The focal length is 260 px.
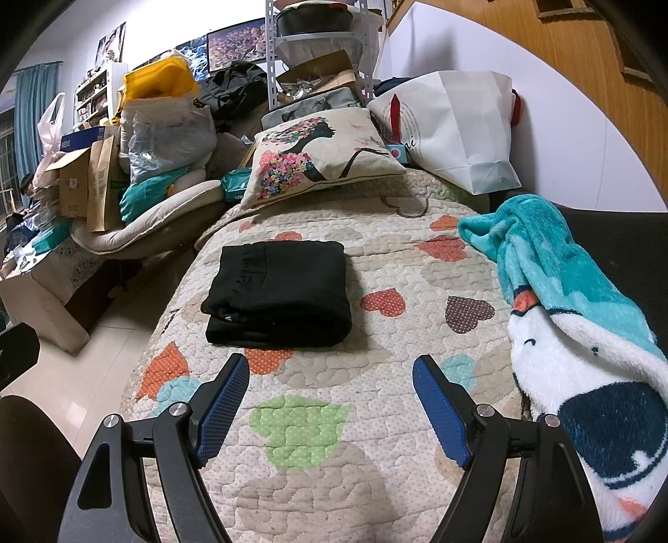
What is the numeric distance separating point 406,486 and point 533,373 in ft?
0.51

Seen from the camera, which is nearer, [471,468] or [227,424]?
[471,468]

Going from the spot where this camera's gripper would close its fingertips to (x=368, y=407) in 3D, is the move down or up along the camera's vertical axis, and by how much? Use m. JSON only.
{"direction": "down", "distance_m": 0.081}

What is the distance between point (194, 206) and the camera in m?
0.60

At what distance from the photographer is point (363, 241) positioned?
0.48 m

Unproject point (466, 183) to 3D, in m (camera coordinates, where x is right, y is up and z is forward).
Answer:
(0.328, 0.250, 0.520)

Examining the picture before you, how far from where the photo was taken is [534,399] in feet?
0.50

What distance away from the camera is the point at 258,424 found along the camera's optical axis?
0.717 feet

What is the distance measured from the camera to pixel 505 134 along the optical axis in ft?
1.38

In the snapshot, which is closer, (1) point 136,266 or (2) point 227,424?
(2) point 227,424

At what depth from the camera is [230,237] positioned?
1.818 feet

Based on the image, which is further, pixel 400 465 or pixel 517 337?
pixel 517 337

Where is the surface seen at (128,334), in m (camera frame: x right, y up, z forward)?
(-0.835, -0.192, 0.805)

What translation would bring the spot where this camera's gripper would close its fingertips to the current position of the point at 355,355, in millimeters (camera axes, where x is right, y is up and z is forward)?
(28, -42, 160)

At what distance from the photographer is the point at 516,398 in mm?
189

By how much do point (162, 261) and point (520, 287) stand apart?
1.53 m

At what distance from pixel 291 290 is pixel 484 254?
35.3 centimetres

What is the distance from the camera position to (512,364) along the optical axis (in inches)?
9.17

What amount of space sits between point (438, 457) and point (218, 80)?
5.072 feet

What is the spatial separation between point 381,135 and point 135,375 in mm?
839

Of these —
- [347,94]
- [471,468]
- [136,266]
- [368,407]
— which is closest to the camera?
[471,468]

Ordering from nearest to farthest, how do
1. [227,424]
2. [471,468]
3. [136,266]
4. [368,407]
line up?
[471,468], [227,424], [368,407], [136,266]

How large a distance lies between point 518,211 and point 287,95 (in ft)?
3.11

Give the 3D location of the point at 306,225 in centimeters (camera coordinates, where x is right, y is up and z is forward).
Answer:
(-5.2, 13.6, 54.9)

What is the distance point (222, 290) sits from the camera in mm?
308

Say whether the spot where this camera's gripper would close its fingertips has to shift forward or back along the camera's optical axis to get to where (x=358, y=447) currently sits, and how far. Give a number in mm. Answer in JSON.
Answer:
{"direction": "forward", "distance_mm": 66}

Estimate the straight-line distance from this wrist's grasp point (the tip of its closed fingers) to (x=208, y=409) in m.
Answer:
0.07
